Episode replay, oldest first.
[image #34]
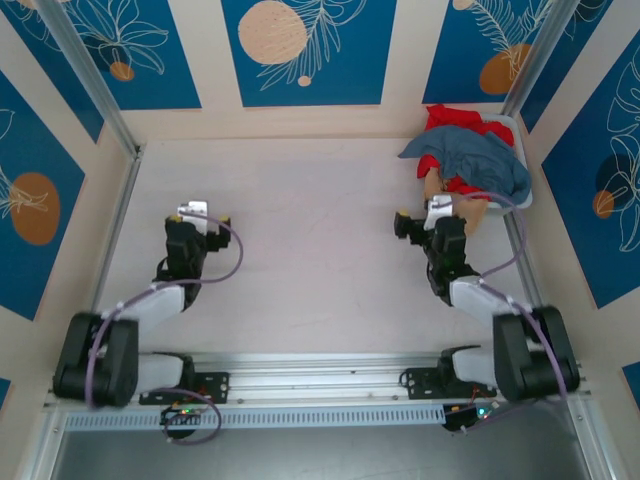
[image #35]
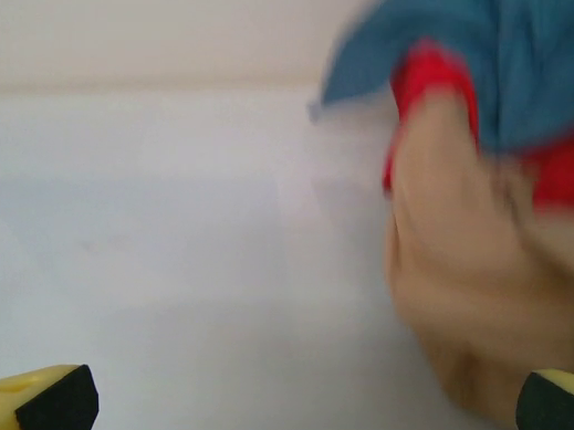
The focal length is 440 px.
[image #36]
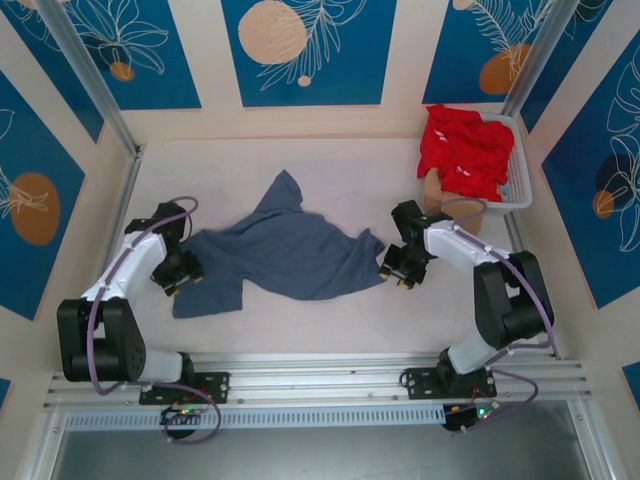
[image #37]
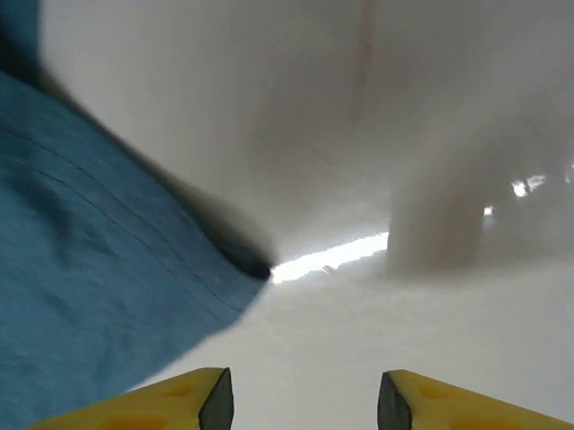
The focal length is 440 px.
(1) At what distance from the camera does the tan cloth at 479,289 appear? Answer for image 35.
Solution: It's 14.8 centimeters away.
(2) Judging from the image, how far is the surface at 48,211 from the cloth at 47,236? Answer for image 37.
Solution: Best guess: 0.8 centimeters.
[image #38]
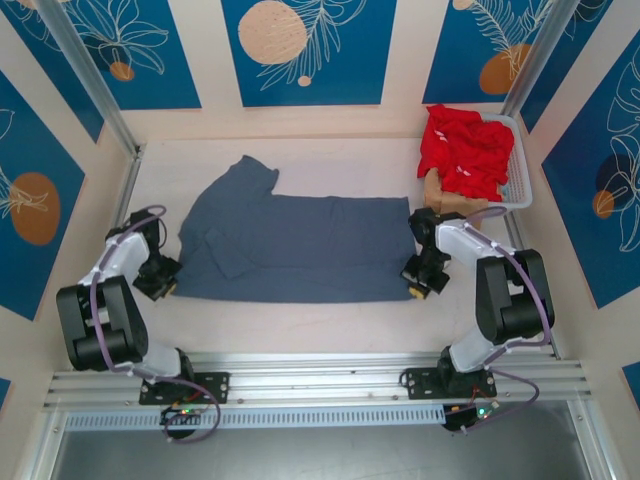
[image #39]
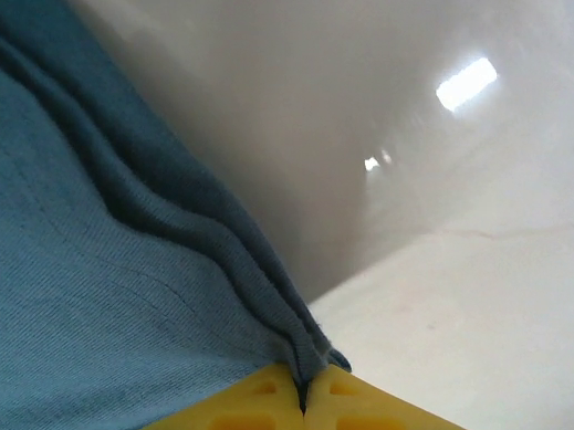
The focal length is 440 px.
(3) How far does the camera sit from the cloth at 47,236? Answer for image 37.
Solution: The cloth at 47,236 sits about 12.2 centimeters away.
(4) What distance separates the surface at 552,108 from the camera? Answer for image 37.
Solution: It's roughly 8.1 centimeters from the lens.
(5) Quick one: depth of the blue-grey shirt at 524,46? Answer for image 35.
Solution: Maybe 22.0 centimeters.
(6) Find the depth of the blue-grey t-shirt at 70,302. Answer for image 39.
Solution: I'd say 9.1 centimeters.
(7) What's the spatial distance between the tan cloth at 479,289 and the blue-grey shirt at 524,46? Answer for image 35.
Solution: Straight line: 14.4 centimeters.
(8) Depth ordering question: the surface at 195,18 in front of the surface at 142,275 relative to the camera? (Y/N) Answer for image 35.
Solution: N
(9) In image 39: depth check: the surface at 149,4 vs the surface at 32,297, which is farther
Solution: The surface at 32,297 is further.
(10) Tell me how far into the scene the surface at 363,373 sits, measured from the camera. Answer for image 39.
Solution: Maybe 12.1 centimeters.
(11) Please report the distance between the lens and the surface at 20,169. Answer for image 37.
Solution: Estimated at 11.2 centimeters.
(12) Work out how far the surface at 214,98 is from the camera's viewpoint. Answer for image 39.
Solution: It's roughly 7.7 centimeters from the lens.
